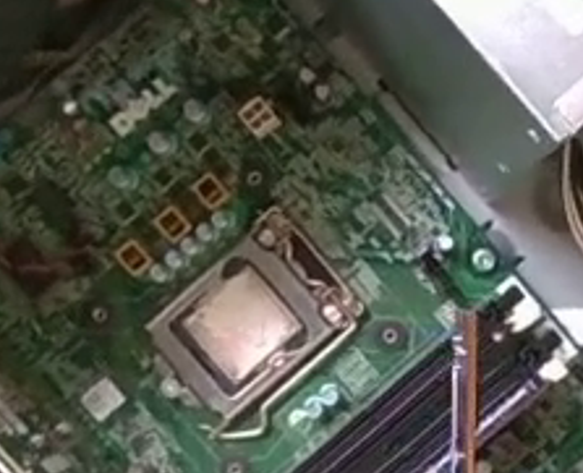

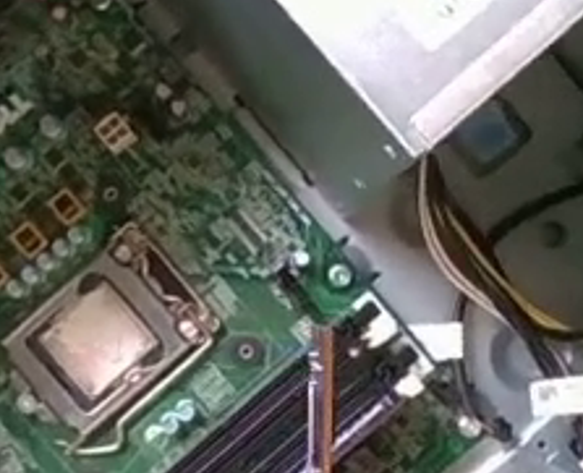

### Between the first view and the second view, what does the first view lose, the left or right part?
right

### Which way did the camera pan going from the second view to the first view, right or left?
left

